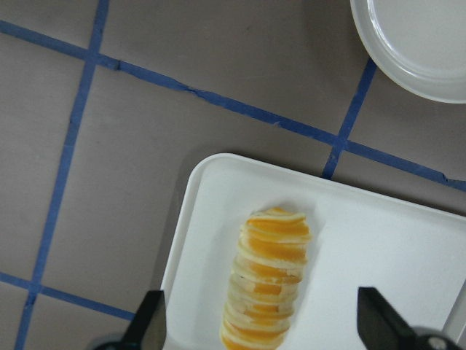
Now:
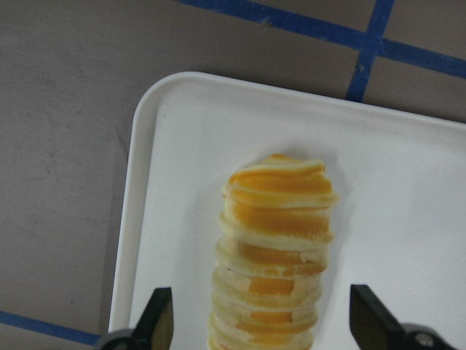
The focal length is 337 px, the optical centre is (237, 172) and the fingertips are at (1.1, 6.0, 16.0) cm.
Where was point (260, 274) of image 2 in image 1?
[261, 281]
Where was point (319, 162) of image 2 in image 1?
[302, 215]
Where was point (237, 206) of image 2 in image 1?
[250, 239]
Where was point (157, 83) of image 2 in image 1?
[206, 159]
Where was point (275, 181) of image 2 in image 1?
[275, 226]
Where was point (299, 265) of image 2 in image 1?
[285, 277]
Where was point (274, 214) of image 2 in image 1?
[273, 246]
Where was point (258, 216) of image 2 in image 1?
[263, 246]
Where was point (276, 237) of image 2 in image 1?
[273, 259]
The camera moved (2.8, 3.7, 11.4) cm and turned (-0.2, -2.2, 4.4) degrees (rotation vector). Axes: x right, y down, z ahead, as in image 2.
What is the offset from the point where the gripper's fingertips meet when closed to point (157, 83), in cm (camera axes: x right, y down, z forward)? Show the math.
Same point in image 1: (206, 159)
Lens distortion: small
Corrected for the turn = (206, 159) rotated by (0.2, 2.2, -4.4) degrees = (218, 160)
Parallax in y = 160 − 83 = 77 px
Pixels from centre = 160 − 172 = -12 px
Depth = (focal length × move down − pixels from centre × move ahead) ÷ parallax = (337 × 3.7 − (-12) × 11.4) ÷ 77 = (1246.9 − (-136.8)) ÷ 77 = 1383.7 ÷ 77 = 18.0 cm
Right of the camera = (x − centre x) × depth ÷ focal length = (157 − 237) × 18.0 ÷ 337 = -4.3 cm
Down from the camera = (y − centre y) × depth ÷ focal length = (83 − 172) × 18.0 ÷ 337 = -4.8 cm
From the fingertips = (right, down, depth) − fingertips = (-4.3, -4.8, 18.0) − (1.1, 6.0, 16.0) = (-5.4, -10.8, 2.0) cm
Would closing now pinch that exact spot? no
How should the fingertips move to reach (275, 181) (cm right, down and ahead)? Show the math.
Same point in image 1: (275, 226)
Lens distortion: small
Corrected for the turn = (275, 226) rotated by (0.2, 2.2, -4.4) degrees = (292, 221)
Parallax in y = 221 − 181 = 40 px
Pixels from centre = 221 − 172 = 49 px
Depth = (focal length × move down − pixels from centre × move ahead) ÷ parallax = (337 × 3.7 − 49 × 11.4) ÷ 40 = (1246.9 − 558.6) ÷ 40 = 688.3 ÷ 40 = 17.2 cm
Right of the camera = (x − centre x) × depth ÷ focal length = (275 − 237) × 17.2 ÷ 337 = 1.9 cm
Down from the camera = (y − centre y) × depth ÷ focal length = (181 − 172) × 17.2 ÷ 337 = 0.5 cm
From the fingertips = (right, down, depth) − fingertips = (1.9, 0.5, 17.2) − (1.1, 6.0, 16.0) = (0.8, -5.5, 1.2) cm
Would closing now pinch that exact spot? no
